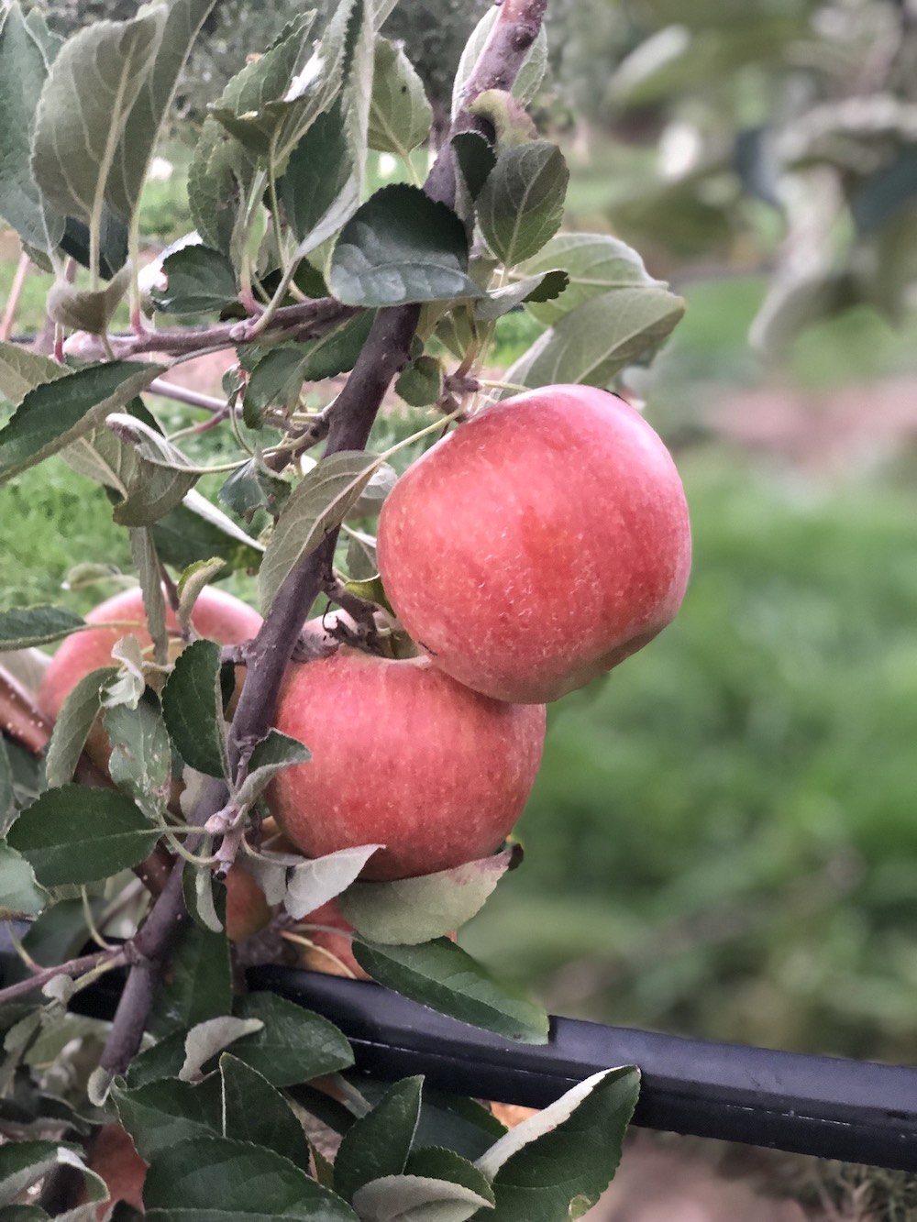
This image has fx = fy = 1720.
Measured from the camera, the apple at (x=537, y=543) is 44 cm away.
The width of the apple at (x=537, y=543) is 7 cm.
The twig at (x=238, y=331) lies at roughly 43 cm from the camera.
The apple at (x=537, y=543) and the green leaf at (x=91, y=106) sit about 15 cm from each other.
